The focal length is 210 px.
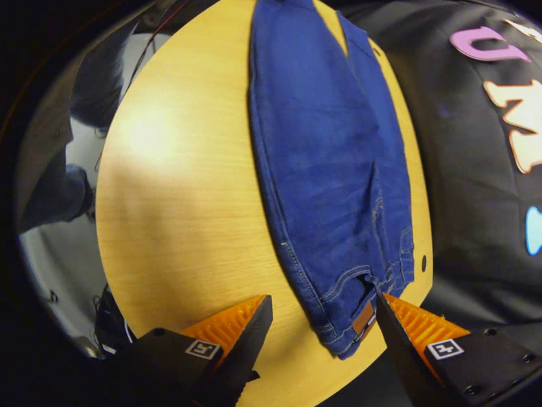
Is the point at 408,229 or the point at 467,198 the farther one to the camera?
the point at 467,198

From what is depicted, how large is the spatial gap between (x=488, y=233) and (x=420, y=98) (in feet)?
2.031

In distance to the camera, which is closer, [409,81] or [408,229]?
[408,229]

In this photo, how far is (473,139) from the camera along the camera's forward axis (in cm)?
39.6

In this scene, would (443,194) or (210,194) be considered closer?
(210,194)

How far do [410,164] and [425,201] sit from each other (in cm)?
15.4

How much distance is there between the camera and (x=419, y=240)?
44.2 centimetres

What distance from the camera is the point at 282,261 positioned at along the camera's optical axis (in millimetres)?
174

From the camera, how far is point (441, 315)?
0.495 m

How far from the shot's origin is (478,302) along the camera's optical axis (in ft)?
1.236

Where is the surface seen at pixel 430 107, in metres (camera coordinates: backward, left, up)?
(-0.510, -0.542, 0.417)

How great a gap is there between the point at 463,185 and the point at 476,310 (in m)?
0.563

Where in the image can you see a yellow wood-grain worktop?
[184,229]

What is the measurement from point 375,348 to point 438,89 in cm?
91.3

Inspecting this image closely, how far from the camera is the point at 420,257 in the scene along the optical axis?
0.436m

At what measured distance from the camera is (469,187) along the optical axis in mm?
429

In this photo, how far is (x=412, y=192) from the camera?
454mm

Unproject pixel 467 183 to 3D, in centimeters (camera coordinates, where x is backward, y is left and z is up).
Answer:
(-43.4, -61.2, 8.3)
